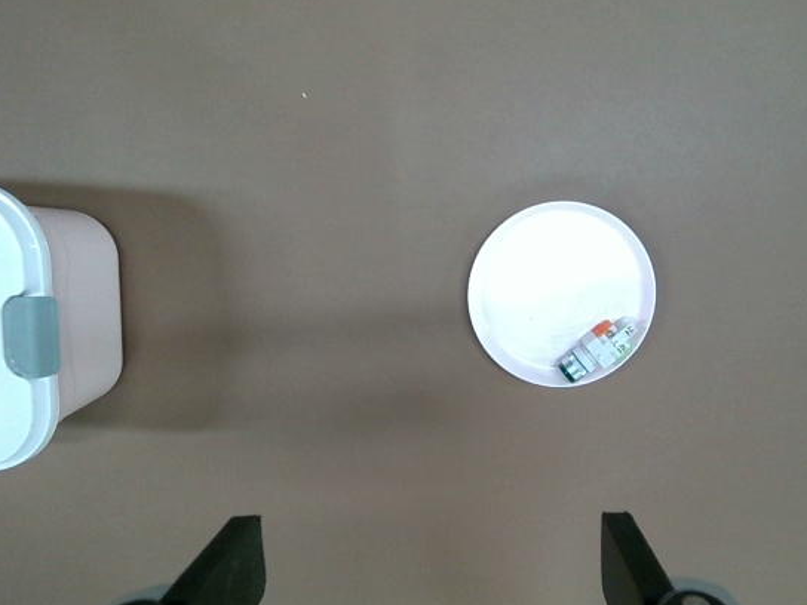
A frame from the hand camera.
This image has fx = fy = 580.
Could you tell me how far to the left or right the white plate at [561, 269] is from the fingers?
0.105 meters to the right.
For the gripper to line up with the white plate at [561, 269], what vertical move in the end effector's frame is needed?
0.058 meters up relative to the gripper axis.
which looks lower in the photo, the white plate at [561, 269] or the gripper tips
The gripper tips are lower in the photo.
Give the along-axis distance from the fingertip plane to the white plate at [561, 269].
Approximately 0.420 meters.
